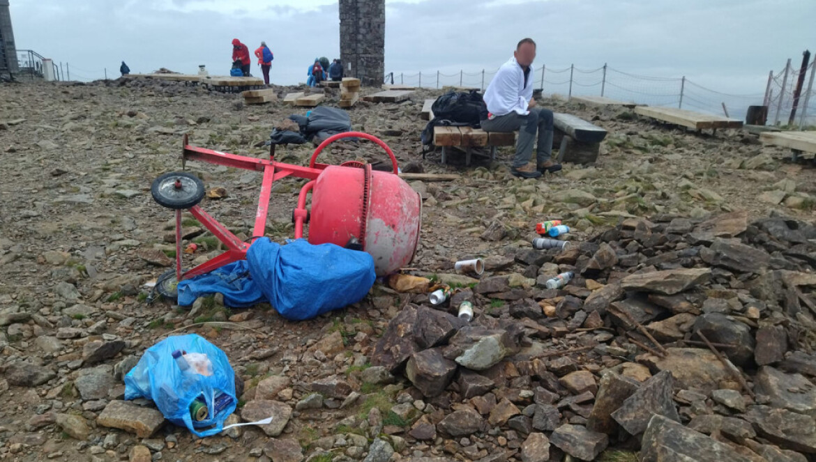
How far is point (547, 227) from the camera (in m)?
4.82
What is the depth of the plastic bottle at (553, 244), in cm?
450.4
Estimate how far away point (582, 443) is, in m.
2.12
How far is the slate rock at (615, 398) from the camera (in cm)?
221.1
